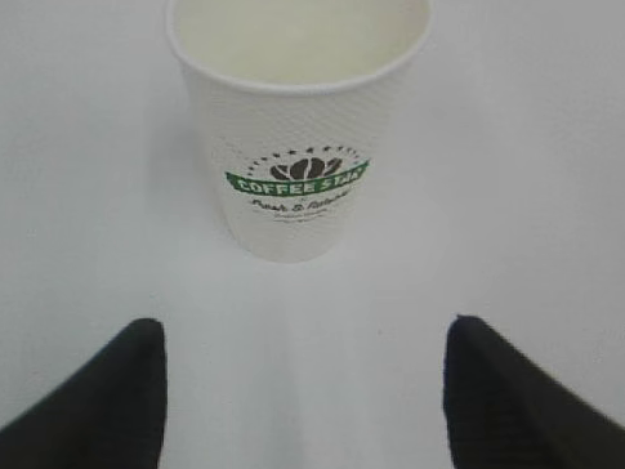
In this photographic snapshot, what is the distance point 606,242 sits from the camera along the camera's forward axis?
12.10 inches

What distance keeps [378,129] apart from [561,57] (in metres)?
0.218

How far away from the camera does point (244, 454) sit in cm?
23.8

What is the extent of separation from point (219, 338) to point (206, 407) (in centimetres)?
2.9

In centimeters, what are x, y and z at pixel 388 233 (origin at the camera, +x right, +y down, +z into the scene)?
(3.6, 0.0, 30.2)

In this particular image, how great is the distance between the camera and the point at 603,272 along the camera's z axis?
0.297 meters

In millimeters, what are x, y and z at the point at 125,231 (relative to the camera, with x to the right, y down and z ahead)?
(-86, -2, 291)

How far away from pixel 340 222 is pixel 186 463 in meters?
0.114

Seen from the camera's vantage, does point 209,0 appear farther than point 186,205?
No

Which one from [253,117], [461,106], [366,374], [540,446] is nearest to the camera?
[540,446]

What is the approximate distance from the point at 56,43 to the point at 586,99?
0.309 meters

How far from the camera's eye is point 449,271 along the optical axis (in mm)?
292

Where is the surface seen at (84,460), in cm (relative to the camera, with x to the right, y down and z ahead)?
(-2.8, 2.8, 8.0)

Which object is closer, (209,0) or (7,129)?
(209,0)

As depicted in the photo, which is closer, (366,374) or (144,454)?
(144,454)

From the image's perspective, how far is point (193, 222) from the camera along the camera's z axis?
11.70 inches

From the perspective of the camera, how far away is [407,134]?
0.341 meters

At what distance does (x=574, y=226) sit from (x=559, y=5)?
18.6 centimetres

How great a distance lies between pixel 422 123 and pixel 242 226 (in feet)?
0.429

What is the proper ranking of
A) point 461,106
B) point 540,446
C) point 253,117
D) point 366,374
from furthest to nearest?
point 461,106
point 366,374
point 253,117
point 540,446

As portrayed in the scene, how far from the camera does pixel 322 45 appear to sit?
26.1 centimetres

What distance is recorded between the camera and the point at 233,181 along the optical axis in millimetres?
239

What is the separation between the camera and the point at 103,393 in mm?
89
